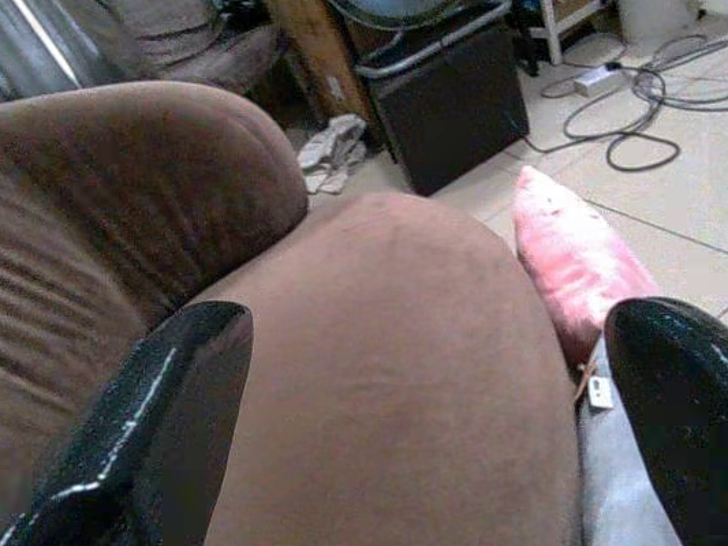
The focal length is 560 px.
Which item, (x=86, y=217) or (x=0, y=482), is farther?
(x=86, y=217)

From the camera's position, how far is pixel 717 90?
51.67 inches

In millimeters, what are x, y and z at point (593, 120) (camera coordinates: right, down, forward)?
(592, -393, 1419)

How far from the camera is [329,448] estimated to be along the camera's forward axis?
43.0cm

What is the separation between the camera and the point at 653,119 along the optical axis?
4.326ft

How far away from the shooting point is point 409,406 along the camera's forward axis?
434mm

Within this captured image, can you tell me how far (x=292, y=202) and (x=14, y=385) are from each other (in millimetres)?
410

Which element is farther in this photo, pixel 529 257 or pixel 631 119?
pixel 631 119

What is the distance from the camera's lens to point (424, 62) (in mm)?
1317

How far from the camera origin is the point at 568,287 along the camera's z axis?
553 mm

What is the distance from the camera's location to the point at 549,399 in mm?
429

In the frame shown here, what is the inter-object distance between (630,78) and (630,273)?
1209 mm

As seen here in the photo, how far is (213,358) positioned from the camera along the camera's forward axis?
0.265 ft

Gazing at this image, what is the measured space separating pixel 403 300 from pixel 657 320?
45.2 centimetres

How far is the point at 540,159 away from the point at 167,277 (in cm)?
98.0

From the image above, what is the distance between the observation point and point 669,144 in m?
1.223

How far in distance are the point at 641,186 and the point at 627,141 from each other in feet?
0.660

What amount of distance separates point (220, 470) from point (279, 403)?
419 millimetres

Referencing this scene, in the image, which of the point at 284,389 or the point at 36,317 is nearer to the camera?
the point at 284,389

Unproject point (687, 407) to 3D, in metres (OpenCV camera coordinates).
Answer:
(0.045, 0.019, 0.076)

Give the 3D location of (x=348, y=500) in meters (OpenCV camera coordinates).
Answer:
(-0.011, 0.159, 0.391)

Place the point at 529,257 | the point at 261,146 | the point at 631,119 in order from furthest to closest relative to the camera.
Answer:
the point at 631,119 > the point at 261,146 > the point at 529,257

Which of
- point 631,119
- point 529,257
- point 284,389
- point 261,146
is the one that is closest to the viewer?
point 284,389
